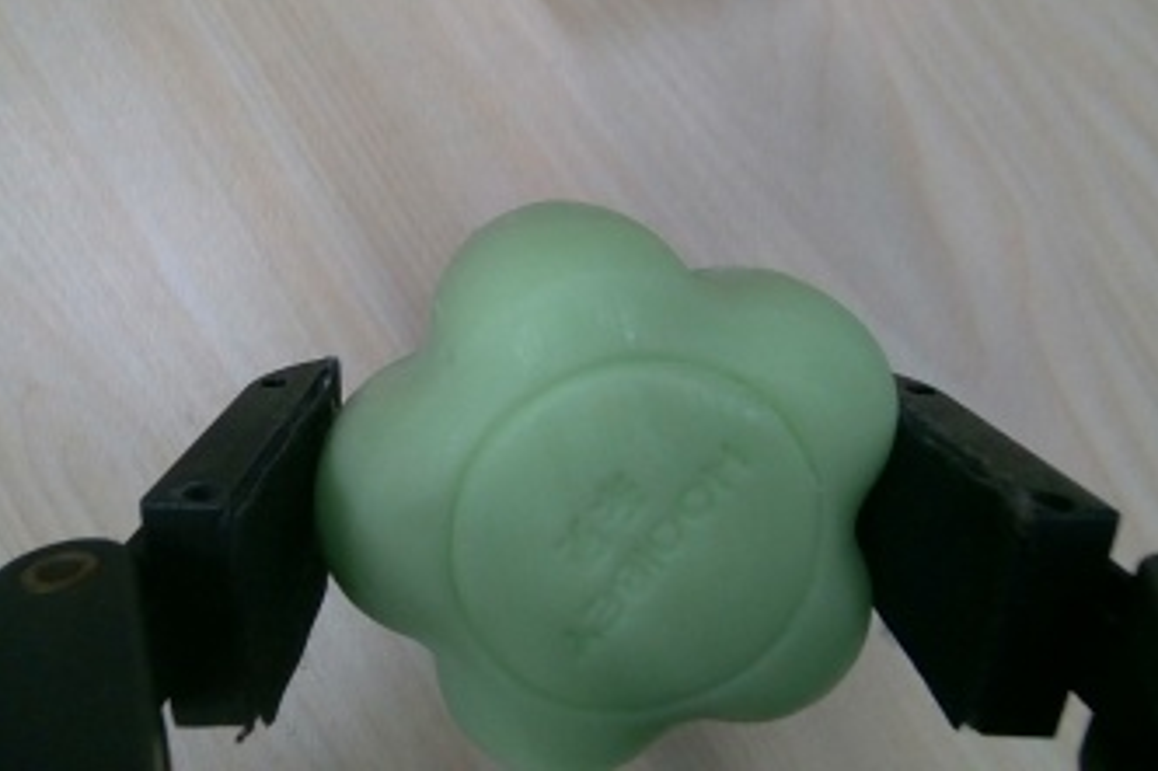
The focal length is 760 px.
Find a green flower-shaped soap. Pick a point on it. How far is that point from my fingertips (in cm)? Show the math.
Where the fingertips would meet: pixel (568, 396), depth ≈ 11.2 cm
Green flower-shaped soap: pixel (598, 472), depth ≈ 7.0 cm
Forward = object depth − fingertip depth = 7.0 − 11.2 = -4.2 cm
Right of the fingertips ≈ 0.0 cm
Down from the fingertips ≈ 0.5 cm
Distance = √(forward² + right² + down²) = √((-4.2)² + 0.0² + 0.5²) = 4.2 cm
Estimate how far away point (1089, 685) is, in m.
0.066
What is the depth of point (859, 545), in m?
0.085
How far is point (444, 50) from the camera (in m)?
0.161
